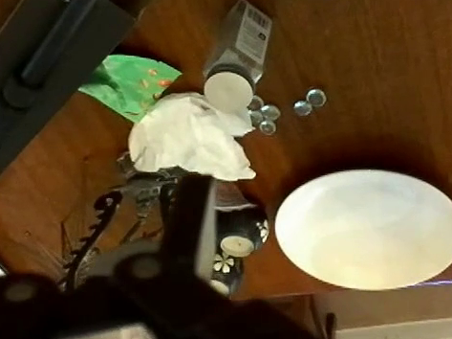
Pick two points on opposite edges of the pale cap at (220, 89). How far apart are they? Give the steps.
Real size ≈ 4.3 cm
Endpoints: (203, 82), (251, 101)
Apparent size = sqrt((251 - 203)^2 + (101 - 82)^2) = 52 px
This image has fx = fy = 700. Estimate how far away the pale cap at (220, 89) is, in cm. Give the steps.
Distance = focal length * real size / apparent size = 700 * 4.3 / 52 = 57.9 cm
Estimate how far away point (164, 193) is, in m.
0.782
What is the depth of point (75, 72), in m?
0.658
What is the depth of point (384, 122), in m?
0.741
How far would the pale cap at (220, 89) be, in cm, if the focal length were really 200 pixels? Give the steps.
Distance = focal length * real size / apparent size = 200 * 4.3 / 52 = 16.5 cm
